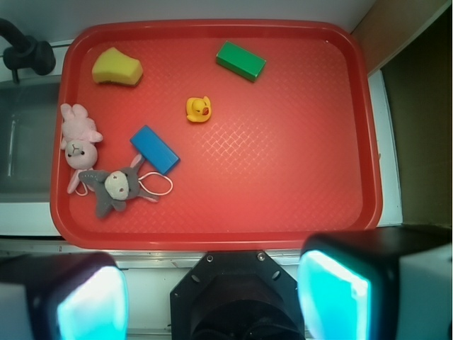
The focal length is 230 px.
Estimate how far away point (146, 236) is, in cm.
27.2
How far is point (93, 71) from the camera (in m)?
0.281
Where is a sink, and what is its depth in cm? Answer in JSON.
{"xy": [28, 142], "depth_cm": 30.9}
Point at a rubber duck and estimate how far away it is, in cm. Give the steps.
Position in the image: (199, 108)
Opposite edges: (186, 109), (211, 109)
Size in the image = 211 - 186 = 25 px
Real size ≈ 3.0 cm
Depth = focal length × real size / size in the image = 230 × 3.0 / 25 = 27.6 cm
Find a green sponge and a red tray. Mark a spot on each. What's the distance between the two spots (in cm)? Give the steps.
Green sponge: at (117, 67), depth ≈ 27.9 cm
Red tray: at (297, 213), depth ≈ 28.2 cm
Offset in the image plane ≈ 28.3 cm
Depth offset = 28.2 - 27.9 = 0.3 cm
Distance = √(offset in the image plane² + depth offset²) = √(28.3² + 0.3²) = 28.3 cm
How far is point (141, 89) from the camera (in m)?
0.300
